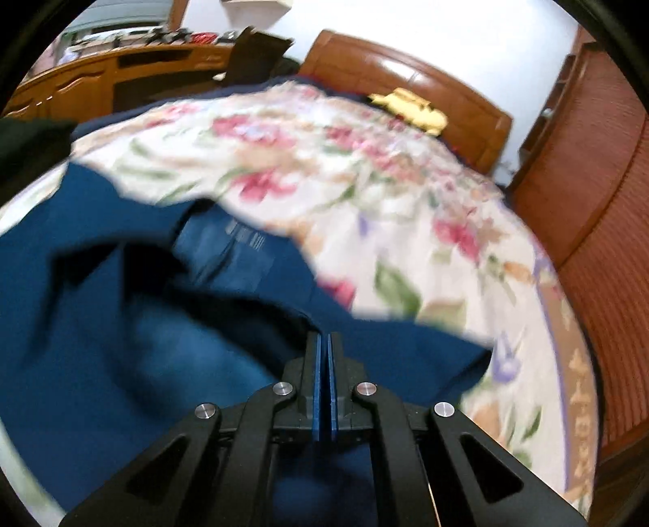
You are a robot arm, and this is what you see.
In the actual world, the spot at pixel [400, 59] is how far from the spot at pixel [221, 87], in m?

It comes to 1.091 meters.

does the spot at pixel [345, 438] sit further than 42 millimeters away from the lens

Yes

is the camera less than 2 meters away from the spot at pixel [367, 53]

Yes

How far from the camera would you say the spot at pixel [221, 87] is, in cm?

96.2 centimeters or so.

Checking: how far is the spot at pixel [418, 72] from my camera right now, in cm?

Around 115.9 centimeters.

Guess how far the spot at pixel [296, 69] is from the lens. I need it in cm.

Depth: 130.2 centimeters.

